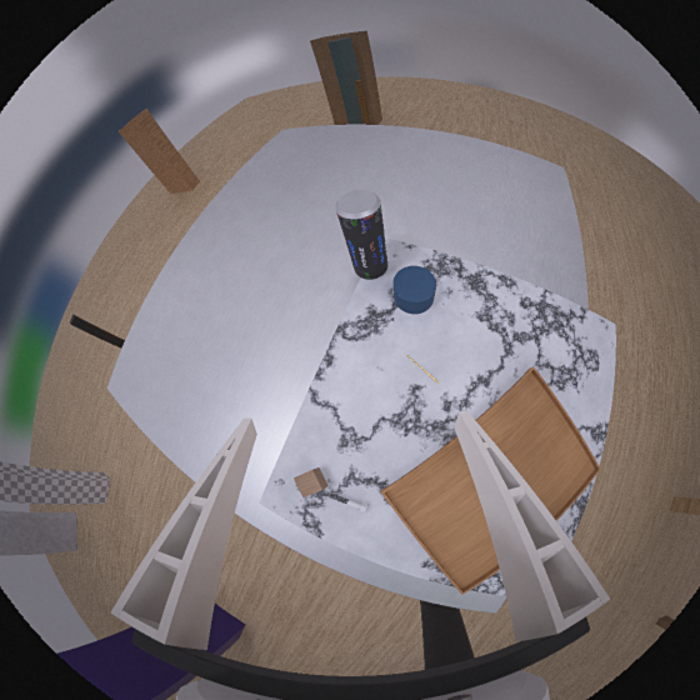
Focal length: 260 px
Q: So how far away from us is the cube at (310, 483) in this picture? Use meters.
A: 0.282 meters
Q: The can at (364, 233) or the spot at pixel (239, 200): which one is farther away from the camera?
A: The spot at pixel (239, 200)
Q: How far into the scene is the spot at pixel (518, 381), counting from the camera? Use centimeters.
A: 28.6 centimeters
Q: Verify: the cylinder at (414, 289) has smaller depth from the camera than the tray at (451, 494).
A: No
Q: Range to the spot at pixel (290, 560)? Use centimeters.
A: 87.6 centimeters
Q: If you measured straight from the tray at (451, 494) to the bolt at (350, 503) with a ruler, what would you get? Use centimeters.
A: 12.4 centimeters
